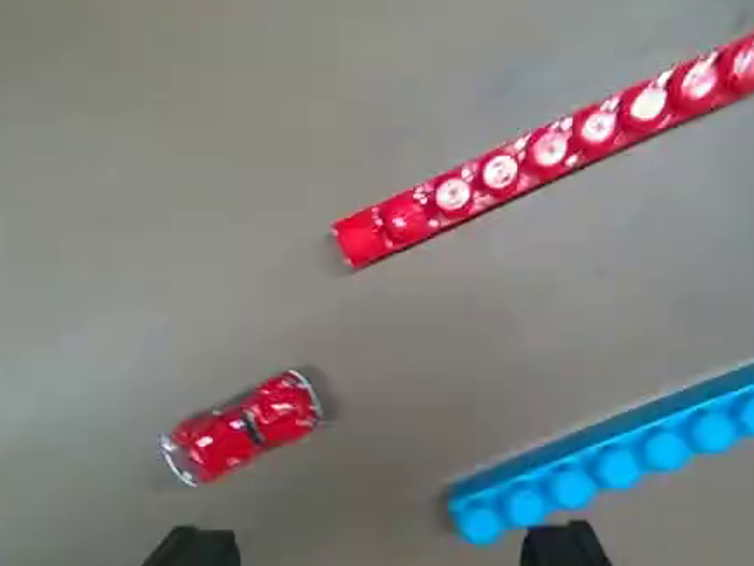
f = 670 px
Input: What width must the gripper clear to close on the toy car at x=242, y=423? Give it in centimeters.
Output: ~4.1cm
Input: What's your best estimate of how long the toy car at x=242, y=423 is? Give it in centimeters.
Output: ~11.6cm
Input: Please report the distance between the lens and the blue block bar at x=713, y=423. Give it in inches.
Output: ~16.4in
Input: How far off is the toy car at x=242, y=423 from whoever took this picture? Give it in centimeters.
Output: ~44.4cm
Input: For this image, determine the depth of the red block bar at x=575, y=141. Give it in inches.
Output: ~15.7in
